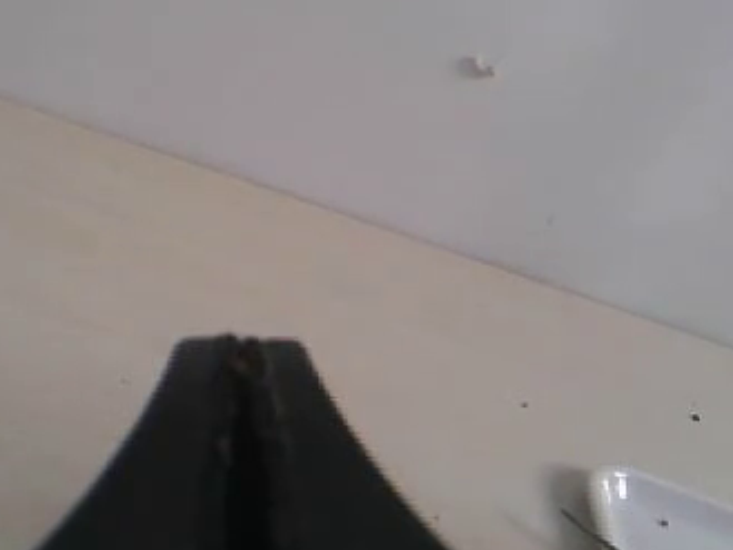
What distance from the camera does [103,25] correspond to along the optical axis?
0.651 metres

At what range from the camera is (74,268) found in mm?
547

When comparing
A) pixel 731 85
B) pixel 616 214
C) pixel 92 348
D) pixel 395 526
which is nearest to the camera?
pixel 395 526

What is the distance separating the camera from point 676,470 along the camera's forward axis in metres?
0.617

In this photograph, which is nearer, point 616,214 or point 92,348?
point 92,348

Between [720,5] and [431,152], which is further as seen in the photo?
[431,152]

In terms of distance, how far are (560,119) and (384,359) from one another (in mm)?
210

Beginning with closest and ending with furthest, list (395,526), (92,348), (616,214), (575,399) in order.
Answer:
(395,526)
(92,348)
(575,399)
(616,214)

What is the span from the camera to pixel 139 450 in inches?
3.60

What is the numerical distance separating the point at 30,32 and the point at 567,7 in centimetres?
32.8

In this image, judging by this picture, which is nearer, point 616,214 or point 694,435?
point 694,435

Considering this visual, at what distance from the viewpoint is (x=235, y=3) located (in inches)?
25.48

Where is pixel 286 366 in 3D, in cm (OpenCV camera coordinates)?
(-0.8, 0.9, 11.0)

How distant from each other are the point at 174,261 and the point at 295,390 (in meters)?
0.497

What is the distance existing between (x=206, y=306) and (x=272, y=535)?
1.601 ft

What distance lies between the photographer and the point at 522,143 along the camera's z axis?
708 millimetres

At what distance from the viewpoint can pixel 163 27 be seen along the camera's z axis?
65.4 cm

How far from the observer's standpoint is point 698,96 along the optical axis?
2.277ft

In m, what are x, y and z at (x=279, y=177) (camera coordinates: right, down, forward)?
(-0.056, -0.063, 0.714)

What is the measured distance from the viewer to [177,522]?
82mm

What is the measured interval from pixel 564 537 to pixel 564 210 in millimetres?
265

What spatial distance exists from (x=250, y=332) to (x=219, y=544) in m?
0.480

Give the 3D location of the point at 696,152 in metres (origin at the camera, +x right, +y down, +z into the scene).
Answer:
(0.205, -0.078, 0.715)
